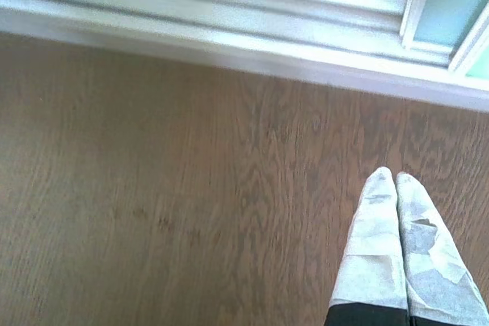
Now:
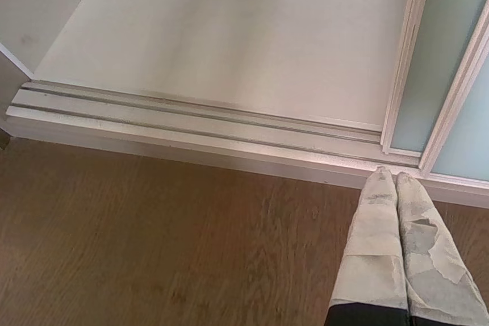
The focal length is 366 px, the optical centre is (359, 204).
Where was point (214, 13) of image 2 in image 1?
out of view
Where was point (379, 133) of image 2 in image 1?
[398, 17]
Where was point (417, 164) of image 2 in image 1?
[447, 64]
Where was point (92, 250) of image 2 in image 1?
[59, 169]
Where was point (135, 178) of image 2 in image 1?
[93, 77]
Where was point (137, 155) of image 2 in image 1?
[89, 46]
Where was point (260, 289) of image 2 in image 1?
[256, 215]
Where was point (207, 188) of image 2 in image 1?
[183, 92]
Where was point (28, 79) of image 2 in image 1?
out of view
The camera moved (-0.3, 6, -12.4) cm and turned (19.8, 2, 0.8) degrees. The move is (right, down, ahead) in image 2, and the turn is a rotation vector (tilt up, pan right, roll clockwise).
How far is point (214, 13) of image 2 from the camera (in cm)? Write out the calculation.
In image 1: out of view, so can't triangulate
Depth ≈ 79.4 cm
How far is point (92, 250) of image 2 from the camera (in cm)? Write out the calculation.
In image 1: (59, 169)
Lens distortion: too large to triangulate
Depth ≈ 65.6 cm
